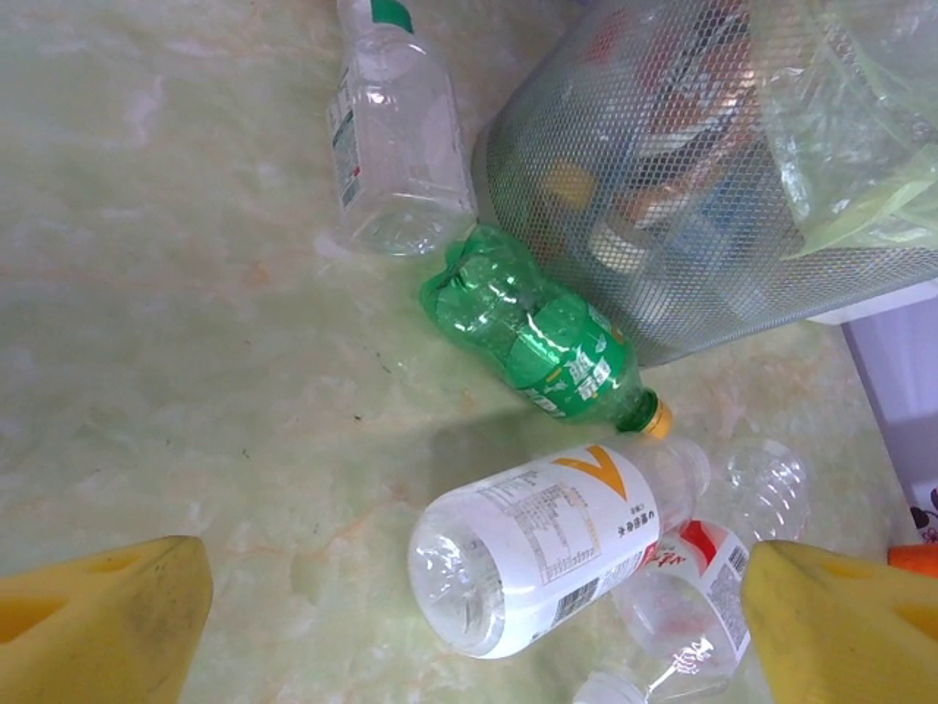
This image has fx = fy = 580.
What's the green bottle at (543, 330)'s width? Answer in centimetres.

5.9 centimetres

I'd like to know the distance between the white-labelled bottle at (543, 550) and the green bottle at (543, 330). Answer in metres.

0.110 metres

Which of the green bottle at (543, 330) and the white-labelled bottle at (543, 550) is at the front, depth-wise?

the white-labelled bottle

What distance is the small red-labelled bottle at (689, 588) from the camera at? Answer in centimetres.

27.9 centimetres

